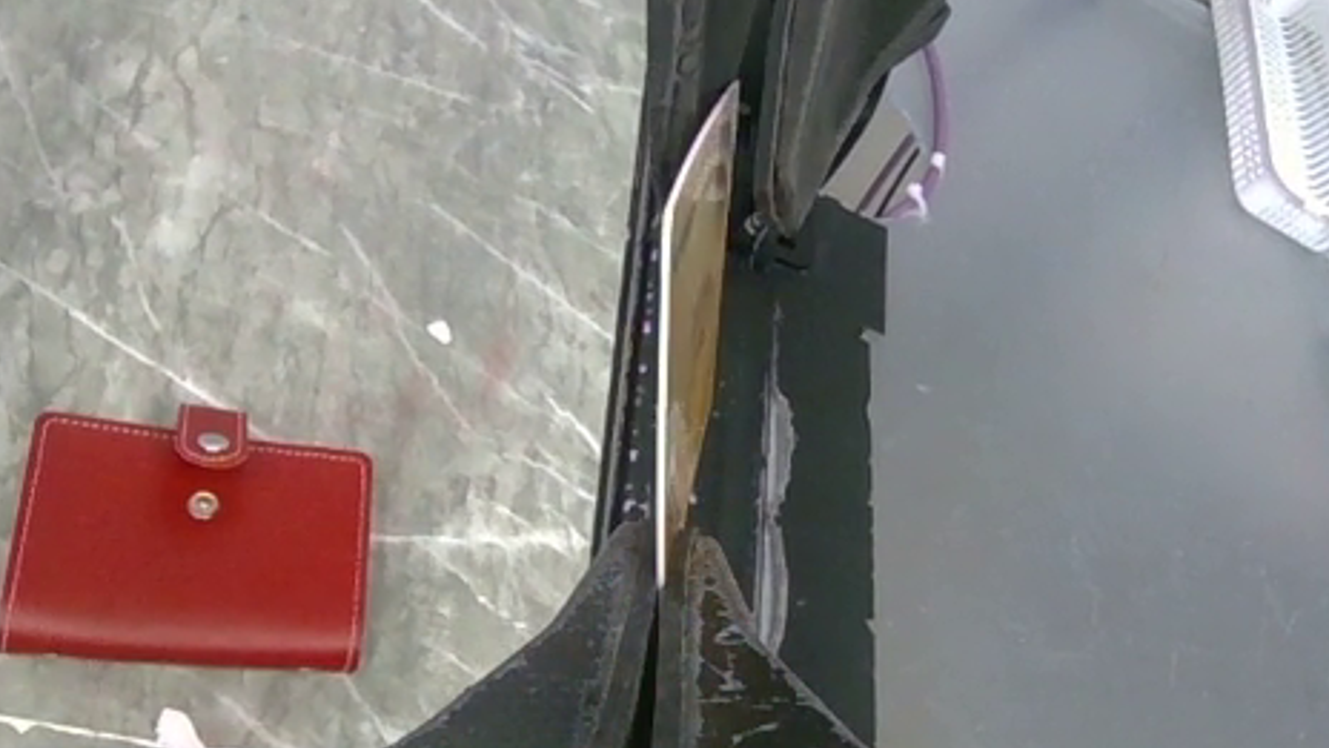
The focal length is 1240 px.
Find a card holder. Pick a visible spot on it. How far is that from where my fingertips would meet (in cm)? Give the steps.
Where the fingertips would meet: at (673, 560), depth ≈ 14.9 cm
Card holder: at (193, 534), depth ≈ 38.9 cm
Forward = object depth - fingertip depth = 38.9 - 14.9 = 24.0 cm
Right of the fingertips ≈ -16.1 cm
Down from the fingertips ≈ 2.0 cm
Total distance = √(forward² + right² + down²) = √(24.0² + (-16.1)² + 2.0²) = 29.0 cm
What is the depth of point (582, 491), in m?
0.483
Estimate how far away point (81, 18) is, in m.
0.463
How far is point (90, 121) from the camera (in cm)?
44.8
